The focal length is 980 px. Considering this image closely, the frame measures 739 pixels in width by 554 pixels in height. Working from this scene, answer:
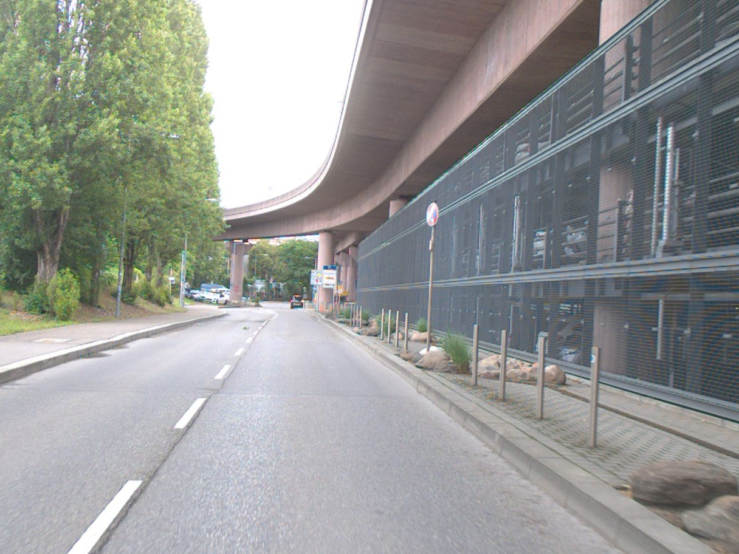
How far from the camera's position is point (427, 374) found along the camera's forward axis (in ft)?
53.7

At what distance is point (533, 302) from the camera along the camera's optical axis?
23.1m

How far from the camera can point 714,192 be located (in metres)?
13.4

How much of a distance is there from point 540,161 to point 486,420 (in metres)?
13.1

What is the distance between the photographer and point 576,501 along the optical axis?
7257mm

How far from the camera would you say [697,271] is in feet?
44.8

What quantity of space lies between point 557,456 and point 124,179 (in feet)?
116

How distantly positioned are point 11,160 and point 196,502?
33.0m

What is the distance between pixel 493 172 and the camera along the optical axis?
2846 cm

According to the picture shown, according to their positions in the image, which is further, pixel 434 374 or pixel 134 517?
pixel 434 374

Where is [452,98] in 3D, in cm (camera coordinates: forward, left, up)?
(4138, -343, 708)

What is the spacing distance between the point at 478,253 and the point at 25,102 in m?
18.1

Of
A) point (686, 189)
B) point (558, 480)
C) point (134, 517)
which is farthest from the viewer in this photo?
point (686, 189)

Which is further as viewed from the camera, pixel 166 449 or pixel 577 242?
pixel 577 242

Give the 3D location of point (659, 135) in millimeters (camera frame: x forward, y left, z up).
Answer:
(15458, -4455, 2068)

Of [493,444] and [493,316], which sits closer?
[493,444]

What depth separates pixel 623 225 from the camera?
17.2 meters

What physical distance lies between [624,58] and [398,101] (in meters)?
31.5

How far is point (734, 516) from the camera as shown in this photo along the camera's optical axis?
19.6 feet

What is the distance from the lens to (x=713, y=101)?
13772 mm

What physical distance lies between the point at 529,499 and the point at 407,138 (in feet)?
172

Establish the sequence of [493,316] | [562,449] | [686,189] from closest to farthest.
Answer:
[562,449], [686,189], [493,316]

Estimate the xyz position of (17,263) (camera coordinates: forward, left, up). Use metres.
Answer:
(40.60, 14.86, 0.56)
